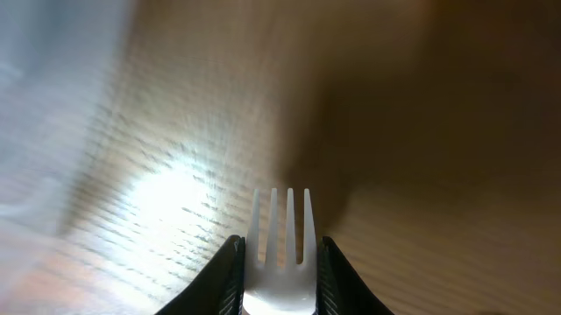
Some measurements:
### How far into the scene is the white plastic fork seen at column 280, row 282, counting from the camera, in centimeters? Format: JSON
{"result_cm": 8.9}

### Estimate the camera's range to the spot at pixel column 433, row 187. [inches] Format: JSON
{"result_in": 4.8}

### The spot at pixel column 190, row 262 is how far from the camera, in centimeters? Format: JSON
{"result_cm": 13.4}

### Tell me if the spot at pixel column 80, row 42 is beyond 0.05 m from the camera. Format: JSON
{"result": true}

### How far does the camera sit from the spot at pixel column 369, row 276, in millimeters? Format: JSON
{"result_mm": 137}

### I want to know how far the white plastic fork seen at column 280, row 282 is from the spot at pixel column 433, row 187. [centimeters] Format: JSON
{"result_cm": 7.8}

